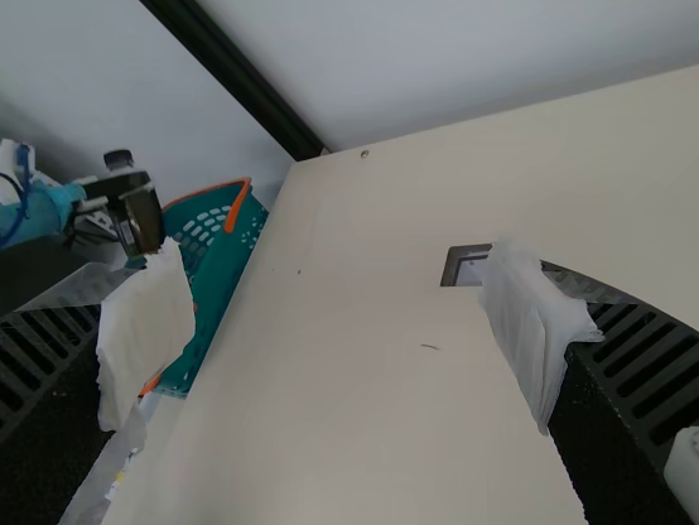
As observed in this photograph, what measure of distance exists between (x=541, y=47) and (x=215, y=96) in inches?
21.18

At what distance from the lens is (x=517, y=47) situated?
0.584 metres

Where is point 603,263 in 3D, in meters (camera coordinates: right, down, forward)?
(0.227, 0.001, 0.432)

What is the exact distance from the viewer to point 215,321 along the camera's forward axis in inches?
29.48

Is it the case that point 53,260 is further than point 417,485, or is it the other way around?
point 53,260

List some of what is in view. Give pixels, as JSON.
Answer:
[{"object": "bottle", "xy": [136, 215]}]

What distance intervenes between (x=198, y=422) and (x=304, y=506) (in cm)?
23.2

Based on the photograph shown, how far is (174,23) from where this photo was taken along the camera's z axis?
2.254 ft

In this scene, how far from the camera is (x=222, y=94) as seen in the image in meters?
0.847

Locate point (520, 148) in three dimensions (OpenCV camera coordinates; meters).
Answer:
(0.197, -0.131, 0.565)

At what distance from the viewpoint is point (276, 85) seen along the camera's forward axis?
78.2 centimetres

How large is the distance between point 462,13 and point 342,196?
0.934ft

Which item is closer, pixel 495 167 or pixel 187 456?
pixel 495 167

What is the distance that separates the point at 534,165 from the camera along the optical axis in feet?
1.766

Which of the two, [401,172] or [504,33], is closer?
[504,33]

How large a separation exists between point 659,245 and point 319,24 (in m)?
0.490

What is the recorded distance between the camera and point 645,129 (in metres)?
0.477

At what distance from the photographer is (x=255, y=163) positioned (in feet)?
3.288
